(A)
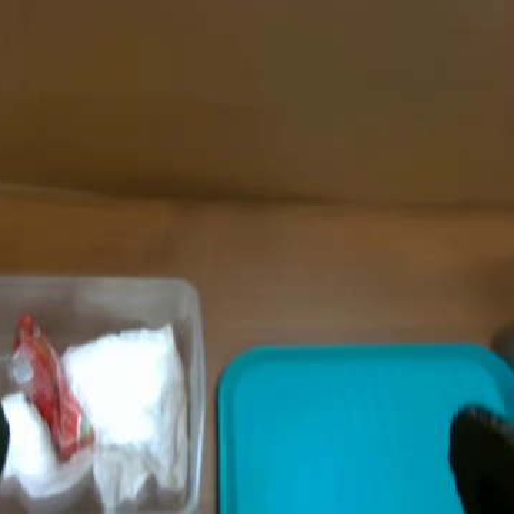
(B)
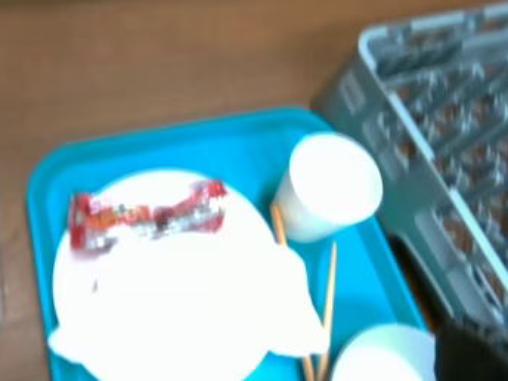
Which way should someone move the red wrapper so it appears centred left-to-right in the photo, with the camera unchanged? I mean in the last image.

right

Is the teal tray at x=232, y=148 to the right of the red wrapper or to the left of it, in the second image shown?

right

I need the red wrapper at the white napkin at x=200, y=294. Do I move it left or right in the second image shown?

right

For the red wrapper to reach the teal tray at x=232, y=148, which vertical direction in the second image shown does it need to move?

up

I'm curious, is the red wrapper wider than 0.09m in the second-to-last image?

no

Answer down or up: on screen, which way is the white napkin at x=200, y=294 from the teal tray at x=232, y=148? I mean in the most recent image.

down

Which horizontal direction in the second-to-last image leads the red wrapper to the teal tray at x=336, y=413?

right

